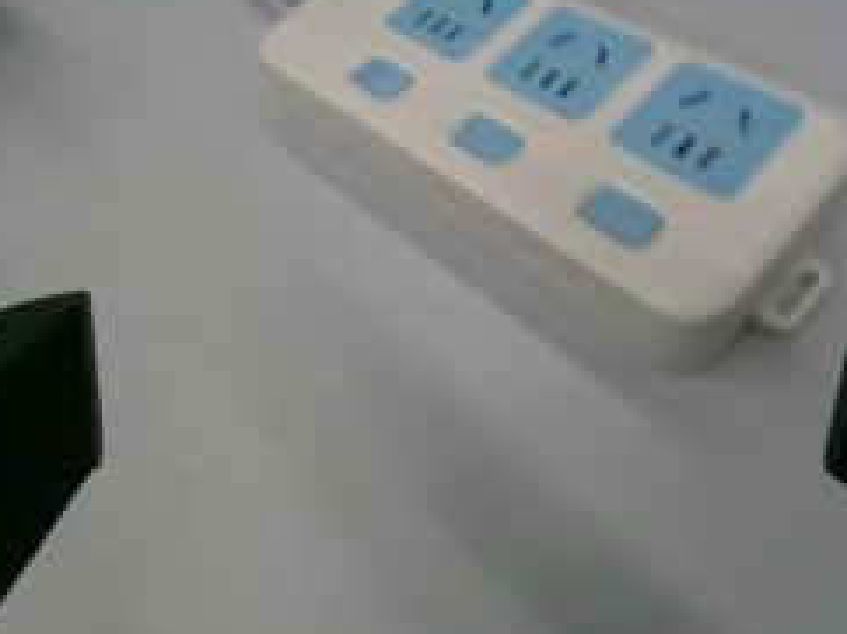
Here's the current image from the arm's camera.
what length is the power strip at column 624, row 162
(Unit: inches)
I'd say 6.9 in.
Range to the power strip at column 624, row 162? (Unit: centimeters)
About 18.6 cm.
